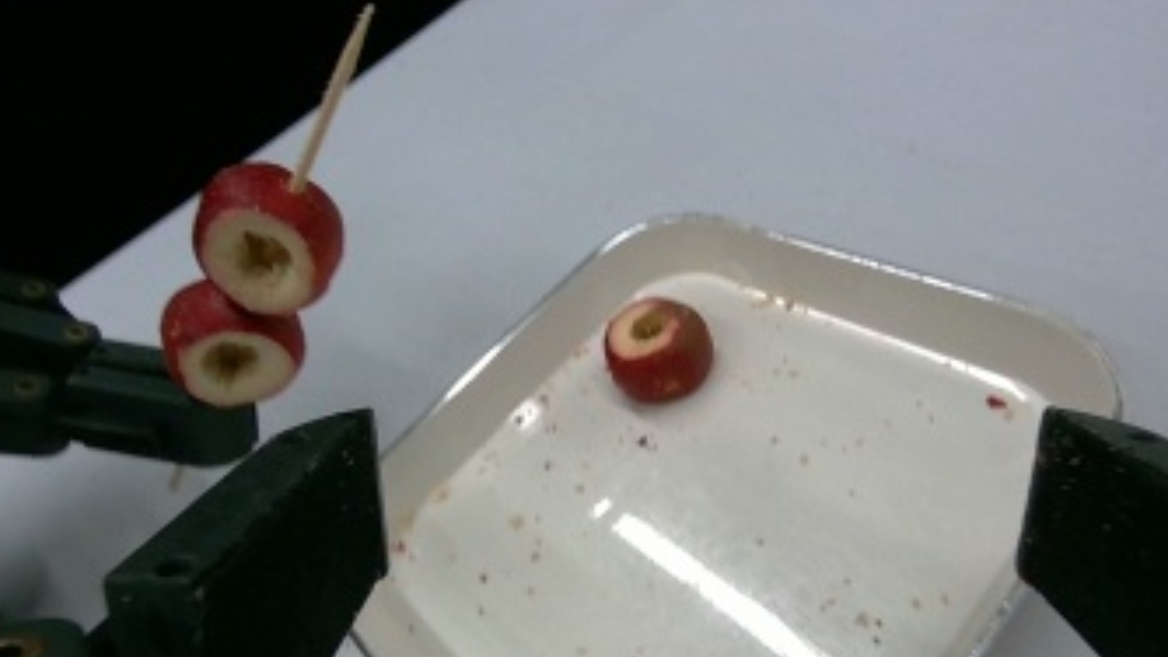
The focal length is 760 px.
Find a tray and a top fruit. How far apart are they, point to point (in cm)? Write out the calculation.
Tray: at (690, 602), depth ≈ 16.8 cm
Top fruit: at (271, 225), depth ≈ 14.8 cm
Gap across the image ≈ 11.5 cm
Depth gap = 16.8 − 14.8 = 2.0 cm
Total distance = √(gap across the image² + depth gap²) = √(11.5² + 2.0²) = 11.7 cm
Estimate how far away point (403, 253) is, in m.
0.32
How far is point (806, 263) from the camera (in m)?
0.21
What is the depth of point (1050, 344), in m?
0.16
